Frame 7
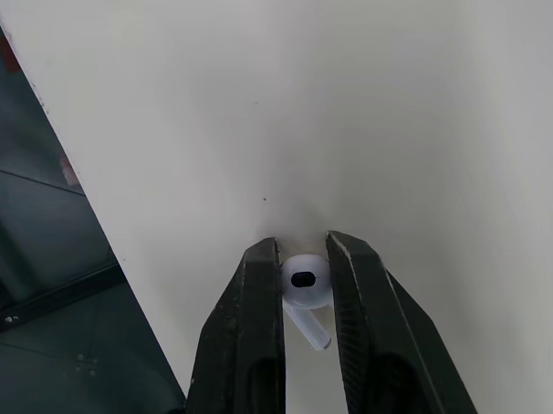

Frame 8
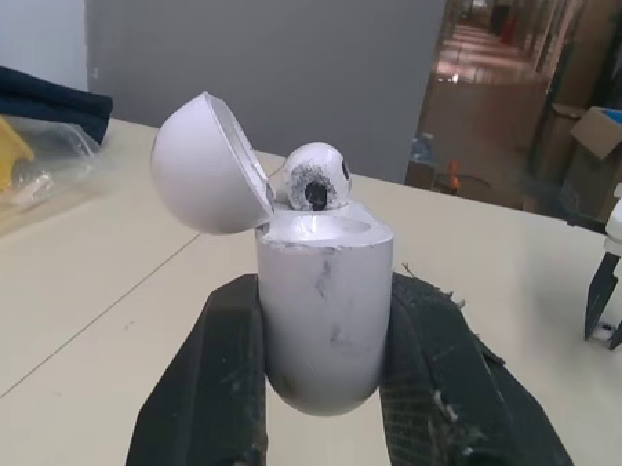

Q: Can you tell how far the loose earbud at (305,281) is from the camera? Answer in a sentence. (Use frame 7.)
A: Seen from the camera, the loose earbud at (305,281) lies at a depth of 9.5 centimetres.
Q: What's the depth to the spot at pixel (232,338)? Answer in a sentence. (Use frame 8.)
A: The spot at pixel (232,338) is at a depth of 7.1 centimetres.
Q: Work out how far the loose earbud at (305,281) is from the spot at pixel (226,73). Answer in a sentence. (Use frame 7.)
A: From the loose earbud at (305,281) to the spot at pixel (226,73) it is 6.0 centimetres.
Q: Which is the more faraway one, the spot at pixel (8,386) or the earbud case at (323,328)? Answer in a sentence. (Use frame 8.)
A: Of the two, the spot at pixel (8,386) and the earbud case at (323,328), the farther is the spot at pixel (8,386).
